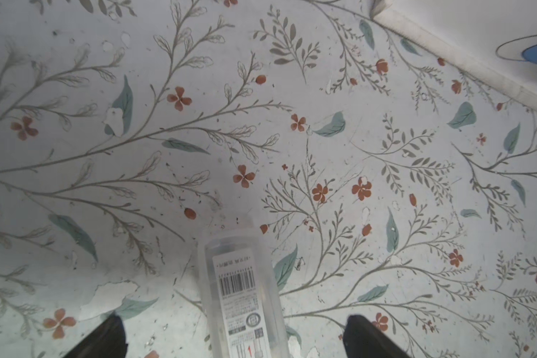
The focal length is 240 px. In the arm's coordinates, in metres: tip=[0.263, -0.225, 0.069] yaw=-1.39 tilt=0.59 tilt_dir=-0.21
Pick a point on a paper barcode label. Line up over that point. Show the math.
Paper barcode label: pixel (235, 282)
Going straight down, the gripper lands at: (223, 290)
Error right in the image ≈ 0.008 m
Error up in the image ≈ 0.003 m
Image right, in the arm's axes = (cos(yaw), sin(yaw)) = (cos(-1.39), sin(-1.39)) = (0.180, -0.984)
Image up, in the arm's axes = (-sin(yaw), cos(yaw)) = (0.984, 0.180)
Move = error right · image right + error up · image up = 0.008 · (0.180, -0.984) + 0.003 · (0.984, 0.180) = (0.004, -0.007) m
Goal = tip + move = (0.263, -0.225) + (0.004, -0.007) = (0.267, -0.232) m
Distance to move = √(0.004² + (-0.007)²) = 0.008 m
Lined up already (within 0.02 m)? 0.008 < 0.02, so yes
